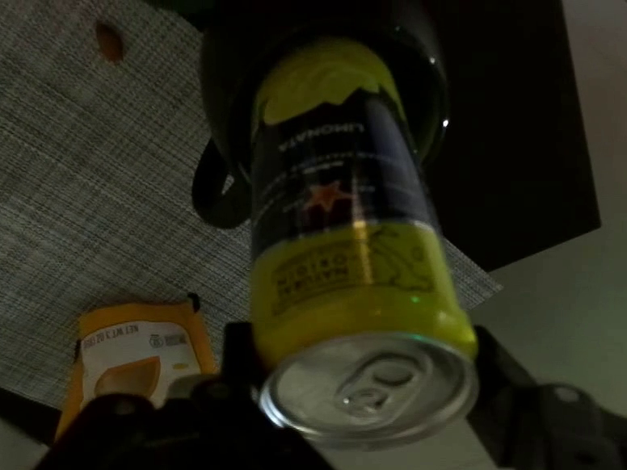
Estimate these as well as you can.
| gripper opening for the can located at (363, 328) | 5 cm. |
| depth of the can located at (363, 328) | 13 cm. |
